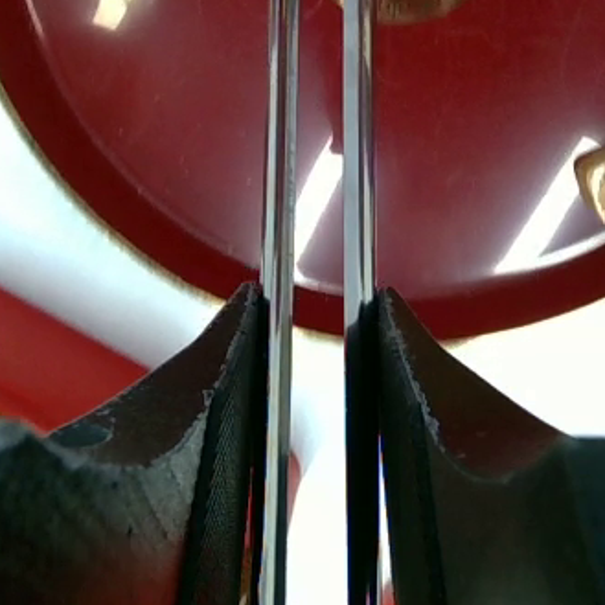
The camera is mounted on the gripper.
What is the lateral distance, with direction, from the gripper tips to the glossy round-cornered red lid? Right by 0.075 m
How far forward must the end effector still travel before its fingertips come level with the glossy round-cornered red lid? 0.123 m
